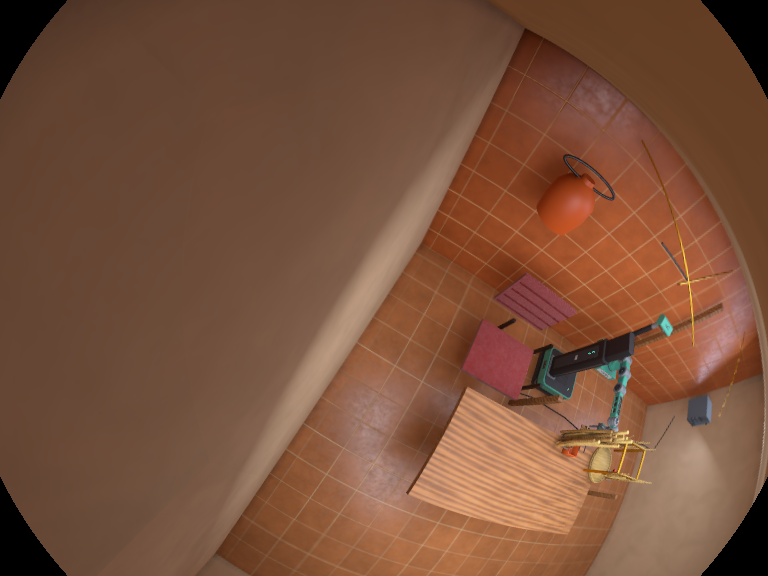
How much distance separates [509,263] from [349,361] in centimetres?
183.4

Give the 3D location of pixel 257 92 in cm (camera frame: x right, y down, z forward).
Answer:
(-8.5, -13.1, 12.3)

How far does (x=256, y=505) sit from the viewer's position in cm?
153.5

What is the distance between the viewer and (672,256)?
1.047 meters

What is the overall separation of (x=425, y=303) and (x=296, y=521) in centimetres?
252.4

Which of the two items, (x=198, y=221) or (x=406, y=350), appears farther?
(x=406, y=350)

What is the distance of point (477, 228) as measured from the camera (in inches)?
90.20

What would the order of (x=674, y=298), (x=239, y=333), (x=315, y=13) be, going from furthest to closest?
(x=674, y=298), (x=239, y=333), (x=315, y=13)

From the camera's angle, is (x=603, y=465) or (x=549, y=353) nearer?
(x=603, y=465)

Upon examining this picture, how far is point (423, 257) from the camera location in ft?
9.347

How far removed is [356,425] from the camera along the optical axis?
6.678 feet

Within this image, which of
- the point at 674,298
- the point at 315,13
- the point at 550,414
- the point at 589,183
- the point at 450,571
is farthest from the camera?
the point at 550,414

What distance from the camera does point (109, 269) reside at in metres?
0.089

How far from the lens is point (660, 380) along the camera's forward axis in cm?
198.3

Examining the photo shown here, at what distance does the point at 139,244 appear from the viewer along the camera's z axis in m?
0.106

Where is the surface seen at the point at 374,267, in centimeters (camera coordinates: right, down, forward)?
(-3.6, -7.7, 96.3)

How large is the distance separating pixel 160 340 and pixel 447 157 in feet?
3.917

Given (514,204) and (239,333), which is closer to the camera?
(239,333)

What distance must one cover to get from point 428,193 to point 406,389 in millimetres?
1752

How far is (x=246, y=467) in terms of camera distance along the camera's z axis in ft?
2.371

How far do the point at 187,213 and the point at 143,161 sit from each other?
0.055 meters

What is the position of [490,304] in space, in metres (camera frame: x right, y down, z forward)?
(1.205, 0.187, 2.747)

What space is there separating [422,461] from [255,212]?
2462 millimetres
